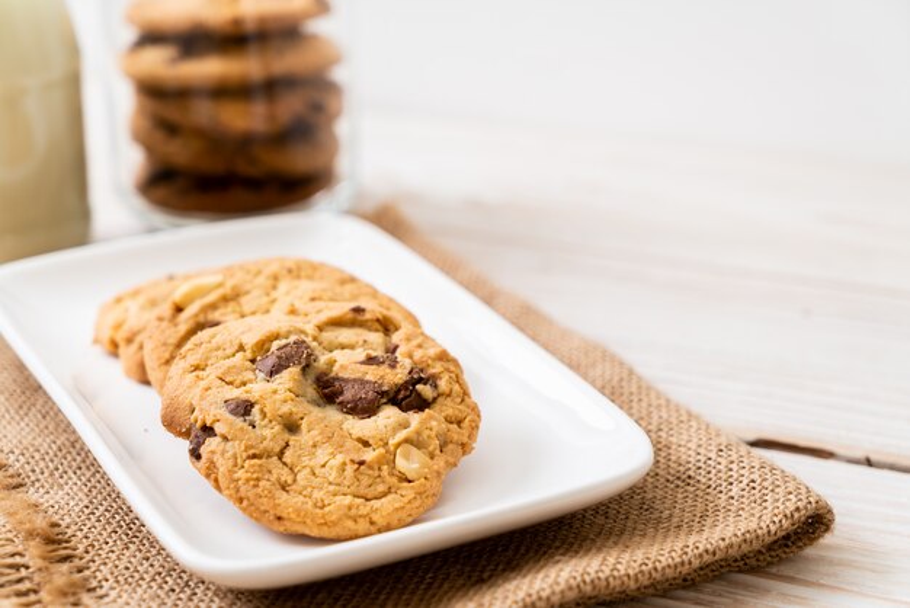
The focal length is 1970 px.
how long is the chocolate chunk seen at column 351, row 394 actually, not in the image
Answer:
1.5 cm, roughly.
Grasp planning: width of the chocolate chip cookie seen at column 324, row 416?
Answer:
Around 7.3 cm, I'd say.
Calculate the distance from the chocolate chip cookie seen at column 324, row 416 to the chocolate chunk seen at column 351, row 394.
Answer:
About 0.9 cm, straight-line.
